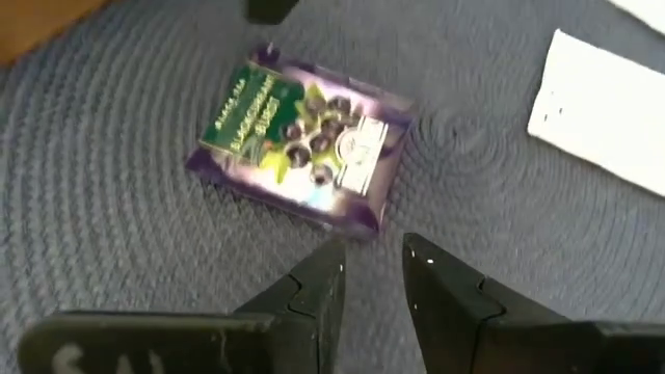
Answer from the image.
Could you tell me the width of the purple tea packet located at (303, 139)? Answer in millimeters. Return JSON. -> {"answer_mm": 77}
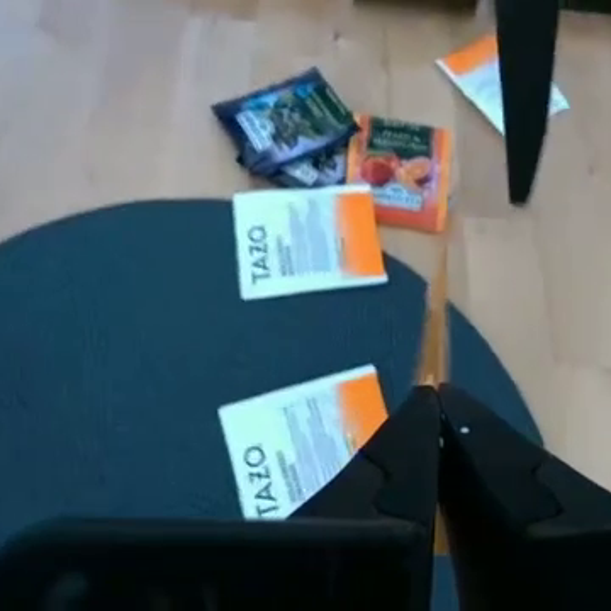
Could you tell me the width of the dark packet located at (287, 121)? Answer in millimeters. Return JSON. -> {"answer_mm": 73}
